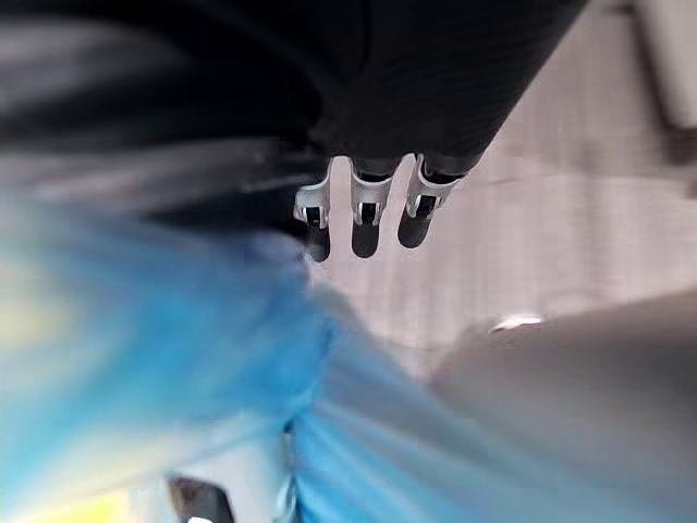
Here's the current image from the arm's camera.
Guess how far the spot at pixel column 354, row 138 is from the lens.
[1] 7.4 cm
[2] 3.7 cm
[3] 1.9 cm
[1]
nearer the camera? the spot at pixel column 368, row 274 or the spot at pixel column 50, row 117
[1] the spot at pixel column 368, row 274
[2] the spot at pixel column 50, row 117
[2]
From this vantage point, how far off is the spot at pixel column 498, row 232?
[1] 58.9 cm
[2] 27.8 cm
[1]
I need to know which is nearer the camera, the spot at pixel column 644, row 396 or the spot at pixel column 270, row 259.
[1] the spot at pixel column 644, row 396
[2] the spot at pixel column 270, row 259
[2]
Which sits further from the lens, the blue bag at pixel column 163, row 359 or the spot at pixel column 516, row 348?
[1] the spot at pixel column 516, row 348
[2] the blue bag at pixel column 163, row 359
[1]
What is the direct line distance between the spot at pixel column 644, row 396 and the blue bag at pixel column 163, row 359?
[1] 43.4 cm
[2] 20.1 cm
[2]
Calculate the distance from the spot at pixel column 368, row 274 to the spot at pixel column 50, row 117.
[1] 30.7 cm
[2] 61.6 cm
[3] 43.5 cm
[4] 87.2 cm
[2]
